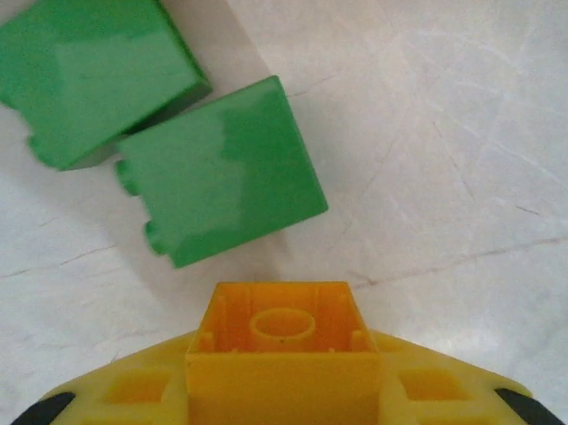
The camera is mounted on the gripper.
### How far does the spot at <177, 275> lie from the point of view of this shot? (in m) Format: JSON
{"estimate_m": 0.102}

### If I'm looking through this camera, how far away is the spot at <171, 330>? (in m) Format: JSON
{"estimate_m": 0.105}

### In three-dimensional space, how far apart are the spot at <90, 62> and the yellow brick located at <283, 357>? (in m) Format: JSON
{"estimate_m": 0.070}

### Work out how far the spot at <415, 399> is from the camera's viewpoint. (in m) Format: JSON
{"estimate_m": 0.065}

### How far are the table located at <457, 120> and the spot at <171, 330> from each other? (in m) Format: JSON
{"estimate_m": 0.094}

### Which is the far one, the yellow brick located at <283, 357> or the spot at <438, 45>? Format: JSON
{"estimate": "spot at <438, 45>"}

### The spot at <385, 280> and the spot at <177, 275>: distance? (in m) Format: JSON
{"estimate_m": 0.056}

